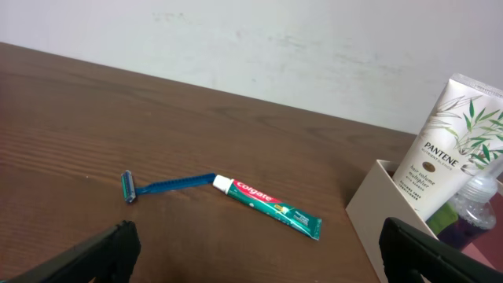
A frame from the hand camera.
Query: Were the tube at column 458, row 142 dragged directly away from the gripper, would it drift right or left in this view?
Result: right
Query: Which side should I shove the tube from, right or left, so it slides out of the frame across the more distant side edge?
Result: right
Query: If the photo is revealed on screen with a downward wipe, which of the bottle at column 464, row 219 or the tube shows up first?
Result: the tube
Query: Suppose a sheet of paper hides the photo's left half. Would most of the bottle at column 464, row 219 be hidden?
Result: no
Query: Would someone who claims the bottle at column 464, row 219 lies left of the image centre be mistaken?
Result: yes
